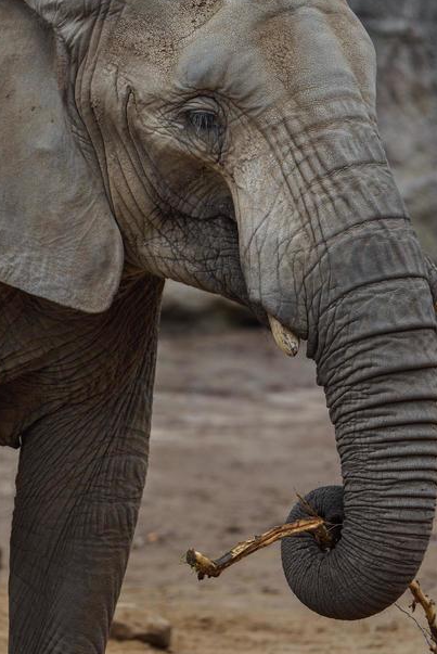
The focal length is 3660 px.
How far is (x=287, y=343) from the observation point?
8.07 m

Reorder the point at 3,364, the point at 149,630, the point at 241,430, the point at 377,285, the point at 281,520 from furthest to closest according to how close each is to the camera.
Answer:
1. the point at 241,430
2. the point at 281,520
3. the point at 149,630
4. the point at 3,364
5. the point at 377,285

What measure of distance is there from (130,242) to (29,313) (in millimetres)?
576

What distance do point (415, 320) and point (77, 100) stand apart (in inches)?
56.1

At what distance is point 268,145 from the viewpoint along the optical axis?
8.21m

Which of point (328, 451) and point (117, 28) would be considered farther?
point (328, 451)

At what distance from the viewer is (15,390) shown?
9.87 meters

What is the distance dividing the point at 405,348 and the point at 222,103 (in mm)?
848

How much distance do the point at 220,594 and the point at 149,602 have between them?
607 mm

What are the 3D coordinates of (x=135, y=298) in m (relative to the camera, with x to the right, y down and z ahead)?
(-0.22, -0.08, 9.86)

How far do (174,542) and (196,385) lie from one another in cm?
757

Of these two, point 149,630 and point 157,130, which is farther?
point 149,630

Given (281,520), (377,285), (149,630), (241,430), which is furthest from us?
(241,430)

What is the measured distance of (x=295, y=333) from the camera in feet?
26.4

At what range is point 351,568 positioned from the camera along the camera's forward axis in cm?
789

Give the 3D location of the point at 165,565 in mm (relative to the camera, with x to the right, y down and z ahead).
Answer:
(-289, 1297, 19904)

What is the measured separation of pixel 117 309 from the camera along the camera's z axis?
9827mm

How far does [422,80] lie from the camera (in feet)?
110

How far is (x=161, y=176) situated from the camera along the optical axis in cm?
866

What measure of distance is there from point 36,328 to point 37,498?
3.00ft

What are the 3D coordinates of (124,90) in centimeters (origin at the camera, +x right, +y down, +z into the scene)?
(-22, -56, 862)

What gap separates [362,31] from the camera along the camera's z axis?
27.8ft
